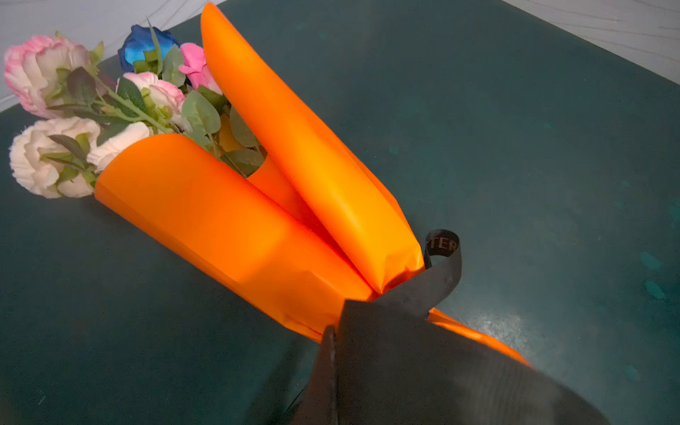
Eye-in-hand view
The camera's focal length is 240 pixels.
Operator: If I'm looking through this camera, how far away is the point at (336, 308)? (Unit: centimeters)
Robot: roughly 15.6cm
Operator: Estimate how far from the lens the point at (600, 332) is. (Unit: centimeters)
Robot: roughly 21.6cm
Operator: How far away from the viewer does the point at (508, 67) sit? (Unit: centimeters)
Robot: roughly 35.4cm
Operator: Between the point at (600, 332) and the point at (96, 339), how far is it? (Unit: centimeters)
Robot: roughly 44.0cm
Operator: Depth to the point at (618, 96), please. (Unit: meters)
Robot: roughly 0.337m
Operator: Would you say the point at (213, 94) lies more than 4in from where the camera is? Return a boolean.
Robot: true
